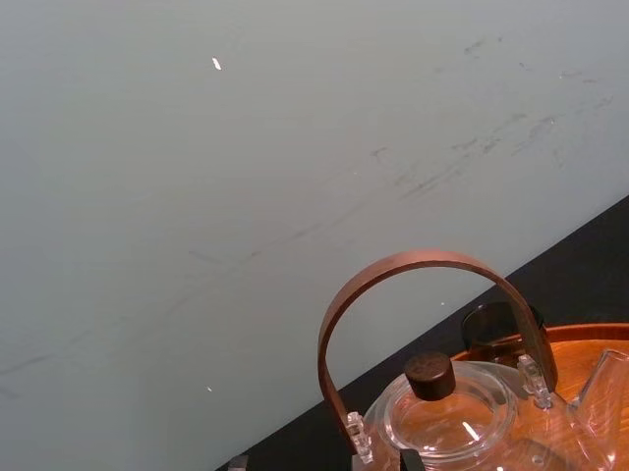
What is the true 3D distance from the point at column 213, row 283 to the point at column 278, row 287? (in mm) approx 67 mm
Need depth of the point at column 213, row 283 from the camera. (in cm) Roughly 39.7 cm.
